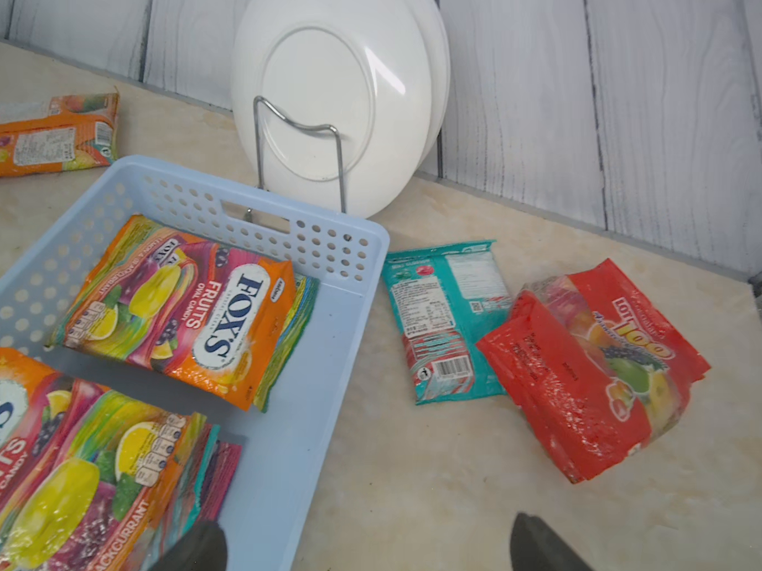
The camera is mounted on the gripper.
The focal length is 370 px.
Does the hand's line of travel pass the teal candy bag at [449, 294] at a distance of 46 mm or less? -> no
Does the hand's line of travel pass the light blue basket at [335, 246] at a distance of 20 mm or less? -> no
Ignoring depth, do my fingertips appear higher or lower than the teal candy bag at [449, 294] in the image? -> lower
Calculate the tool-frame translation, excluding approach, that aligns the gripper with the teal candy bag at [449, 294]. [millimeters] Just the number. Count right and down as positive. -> 76, 61
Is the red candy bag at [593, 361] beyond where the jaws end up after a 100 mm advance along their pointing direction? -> yes
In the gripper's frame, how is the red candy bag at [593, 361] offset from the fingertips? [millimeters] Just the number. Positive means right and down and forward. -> 177, 78, 190
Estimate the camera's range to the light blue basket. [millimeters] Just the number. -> 341
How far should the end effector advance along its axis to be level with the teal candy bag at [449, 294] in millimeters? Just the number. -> 274
